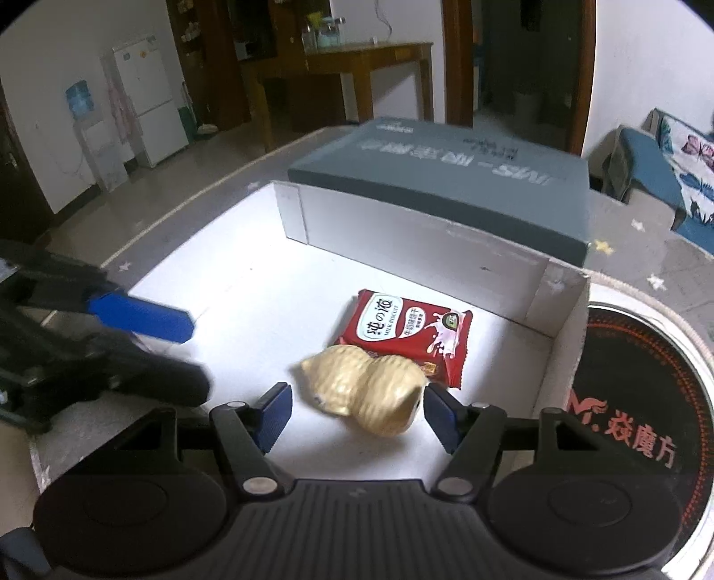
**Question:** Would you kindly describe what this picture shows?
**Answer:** A black gripper with blue tips reaches over an open white box holding a peanut-shaped item and a red packet, with another dark gripper at the left and a room with furniture behind.

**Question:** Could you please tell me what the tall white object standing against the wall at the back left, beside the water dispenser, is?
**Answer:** It is a white refrigerator.

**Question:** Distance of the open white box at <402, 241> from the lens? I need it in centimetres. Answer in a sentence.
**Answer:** In this image, the depth of the open white box at <402, 241> is roughly 24.7 centimeters.

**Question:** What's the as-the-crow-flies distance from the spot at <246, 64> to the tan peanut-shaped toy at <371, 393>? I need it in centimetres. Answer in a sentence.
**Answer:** distance from the spot at <246, 64> to the tan peanut-shaped toy at <371, 393> is roughly 405.9 centimeters

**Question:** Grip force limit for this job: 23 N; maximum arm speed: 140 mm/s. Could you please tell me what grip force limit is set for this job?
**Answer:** 23 N

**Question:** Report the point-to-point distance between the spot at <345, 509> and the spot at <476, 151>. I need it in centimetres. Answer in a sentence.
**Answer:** Measured in 3D, the distance from the spot at <345, 509> to the spot at <476, 151> is 34.0 centimeters.

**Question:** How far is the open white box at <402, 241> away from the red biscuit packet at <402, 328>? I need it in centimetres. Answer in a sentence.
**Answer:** The actual distance between the open white box at <402, 241> and the red biscuit packet at <402, 328> is close to 7.5 centimeters.

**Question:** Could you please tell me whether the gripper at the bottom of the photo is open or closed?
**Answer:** It is open.

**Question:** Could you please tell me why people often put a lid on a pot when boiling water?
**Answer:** A lid keeps the heat in, so the water boils faster.

